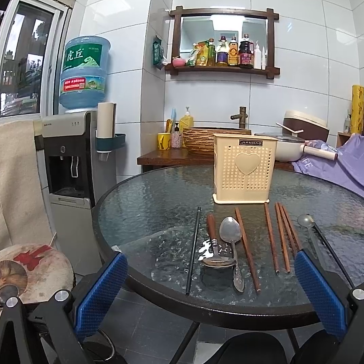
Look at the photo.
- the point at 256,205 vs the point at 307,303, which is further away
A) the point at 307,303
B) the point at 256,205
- B
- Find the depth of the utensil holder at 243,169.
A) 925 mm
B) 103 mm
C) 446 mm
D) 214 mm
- C
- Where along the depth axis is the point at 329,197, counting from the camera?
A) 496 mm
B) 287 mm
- A
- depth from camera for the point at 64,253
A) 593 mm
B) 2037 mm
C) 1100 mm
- C
